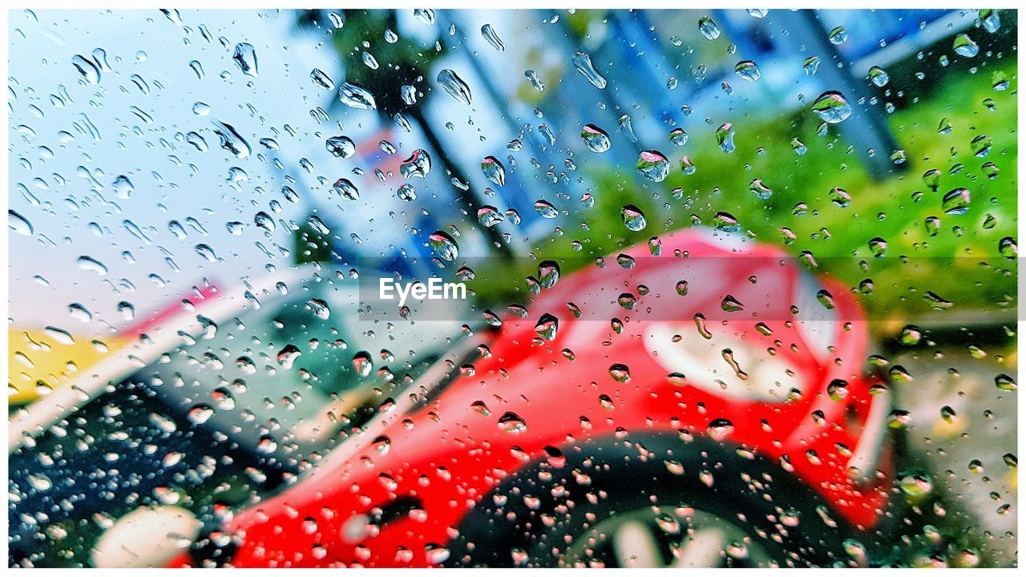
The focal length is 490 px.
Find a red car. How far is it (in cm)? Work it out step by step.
Position in the image: (605, 433)
Edges: (94, 557), (870, 378)
Apparent size = sqrt((870 - 94)^2 + (557 - 378)^2) = 796 px
True size: about 137.6 cm
Distance = focal length * true size / apparent size = 490 * 137.6 / 796 = 84.7 cm
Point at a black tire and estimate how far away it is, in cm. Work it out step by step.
Position in the image: (640, 491)
Edges: (467, 515), (849, 525)
Apparent size = sqrt((849 - 467)^2 + (525 - 515)^2) = 382 px
True size: about 65.4 cm
Distance = focal length * true size / apparent size = 490 * 65.4 / 382 = 83.9 cm
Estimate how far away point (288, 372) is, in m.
0.860
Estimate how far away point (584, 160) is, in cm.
85.2
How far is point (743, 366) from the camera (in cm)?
84.9
